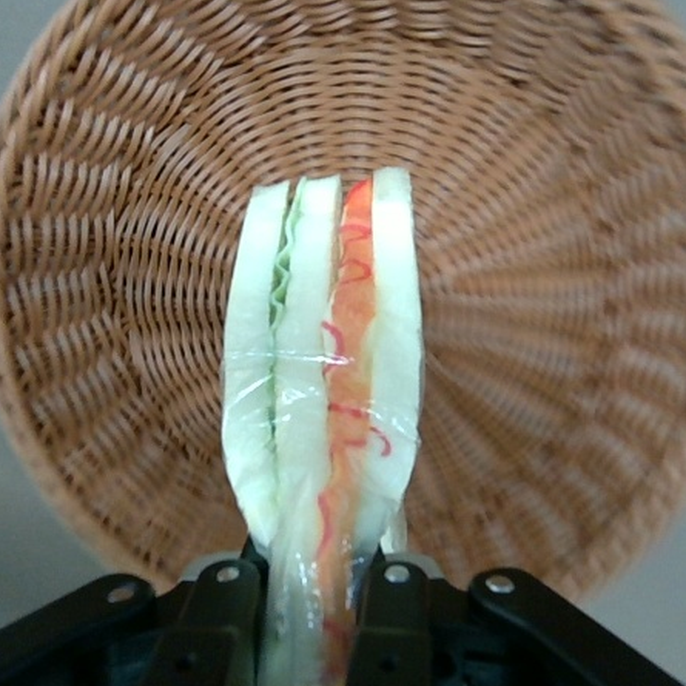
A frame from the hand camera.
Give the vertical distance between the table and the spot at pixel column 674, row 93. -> 0.060 meters
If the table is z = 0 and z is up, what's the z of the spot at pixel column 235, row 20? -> 0.029 meters
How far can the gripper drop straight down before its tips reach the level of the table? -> 0.125 meters
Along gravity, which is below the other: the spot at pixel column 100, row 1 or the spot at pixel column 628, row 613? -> The spot at pixel column 628, row 613
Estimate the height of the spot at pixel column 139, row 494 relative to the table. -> 0.038 meters
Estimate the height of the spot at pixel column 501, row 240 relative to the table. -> 0.016 meters
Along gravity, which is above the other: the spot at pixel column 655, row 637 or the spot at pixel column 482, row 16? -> The spot at pixel column 482, row 16
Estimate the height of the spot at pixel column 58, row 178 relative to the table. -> 0.041 meters
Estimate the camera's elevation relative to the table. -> 0.274 meters
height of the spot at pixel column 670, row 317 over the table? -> 0.044 meters
